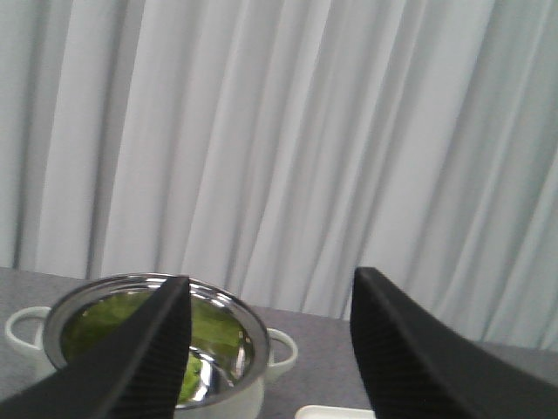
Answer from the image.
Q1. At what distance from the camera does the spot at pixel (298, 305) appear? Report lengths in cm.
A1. 86.3 cm

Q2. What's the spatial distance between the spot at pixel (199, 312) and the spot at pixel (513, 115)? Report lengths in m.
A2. 0.653 m

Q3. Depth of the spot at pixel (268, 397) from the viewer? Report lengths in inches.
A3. 23.3 in

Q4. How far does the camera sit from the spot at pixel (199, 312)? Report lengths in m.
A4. 0.567 m

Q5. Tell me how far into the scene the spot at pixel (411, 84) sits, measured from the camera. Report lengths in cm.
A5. 76.4 cm

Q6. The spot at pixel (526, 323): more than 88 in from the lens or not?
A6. no

